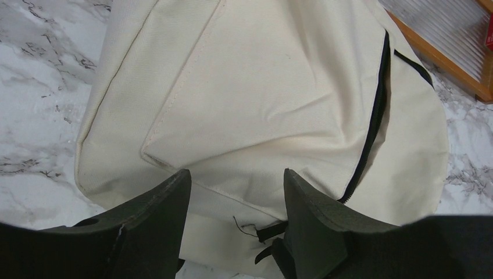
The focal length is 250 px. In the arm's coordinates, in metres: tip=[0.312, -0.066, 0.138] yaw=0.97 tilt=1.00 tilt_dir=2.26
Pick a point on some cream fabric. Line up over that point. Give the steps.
Cream fabric: pixel (235, 86)
Going straight down, the gripper lands at: (218, 171)
Error right in the image ≈ 0.011 m
Error up in the image ≈ 0.063 m
Image right, in the arm's axes = (cos(yaw), sin(yaw)) = (cos(0.97), sin(0.97)) = (0.565, 0.825)
Image up, in the arm's axes = (-sin(yaw), cos(yaw)) = (-0.825, 0.565)
Move = error right × image right + error up × image up = 0.011 × (0.565, 0.825) + 0.063 × (-0.825, 0.565) = (-0.046, 0.045) m
New position = tip + move = (0.312, -0.066) + (-0.046, 0.045) = (0.266, -0.021) m
Distance to move = √((-0.046)² + 0.045²) = 0.064 m
Lined up to begin with (within 0.02 m)? 0.064 ≥ 0.02, so no
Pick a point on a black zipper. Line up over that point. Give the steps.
Black zipper: pixel (381, 96)
Going straight down, the gripper lands at: (218, 171)
Error right in the image ≈ 0.166 m
Error up in the image ≈ 0.073 m
Image right, in the arm's axes = (cos(yaw), sin(yaw)) = (cos(0.97), sin(0.97)) = (0.565, 0.825)
Image up, in the arm's axes = (-sin(yaw), cos(yaw)) = (-0.825, 0.565)
Move = error right × image right + error up × image up = 0.166 × (0.565, 0.825) + 0.073 × (-0.825, 0.565) = (0.034, 0.178) m
New position = tip + move = (0.312, -0.066) + (0.034, 0.178) = (0.346, 0.112) m
Distance to move = √(0.034² + 0.178²) = 0.181 m
Lined up to begin with (within 0.02 m)? 0.181 ≥ 0.02, so no
